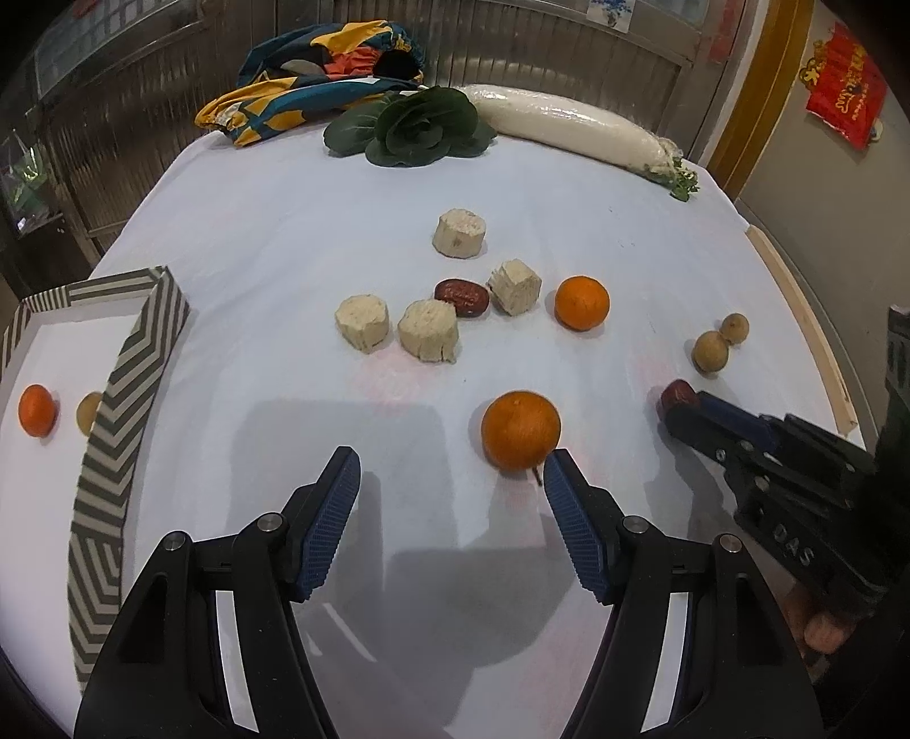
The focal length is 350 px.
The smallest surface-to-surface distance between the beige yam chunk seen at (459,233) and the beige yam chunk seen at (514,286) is 1.3 inches.
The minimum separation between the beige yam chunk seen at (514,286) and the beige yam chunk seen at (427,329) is 1.2 inches.
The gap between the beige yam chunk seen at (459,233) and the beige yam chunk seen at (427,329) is 2.2 inches.
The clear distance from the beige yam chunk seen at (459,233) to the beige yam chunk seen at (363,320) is 2.5 inches.
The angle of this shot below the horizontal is 57°.
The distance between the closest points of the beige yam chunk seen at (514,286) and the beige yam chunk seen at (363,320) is 2.3 inches.
